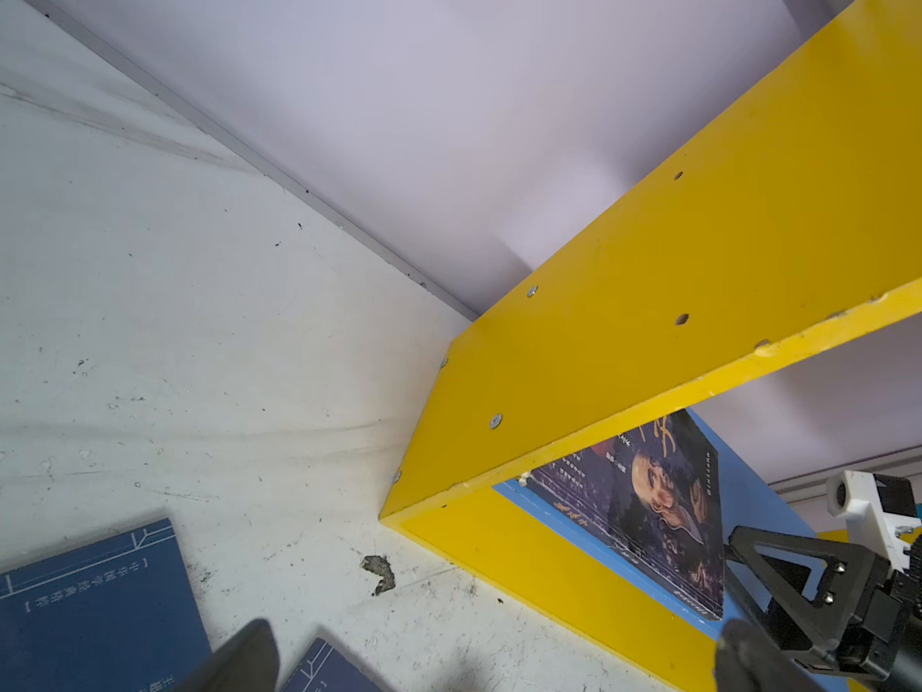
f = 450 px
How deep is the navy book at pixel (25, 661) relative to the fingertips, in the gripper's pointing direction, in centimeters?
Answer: 7.8
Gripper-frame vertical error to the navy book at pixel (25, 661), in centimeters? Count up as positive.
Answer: -11.5
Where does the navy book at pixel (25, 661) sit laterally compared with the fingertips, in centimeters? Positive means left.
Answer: 22.5
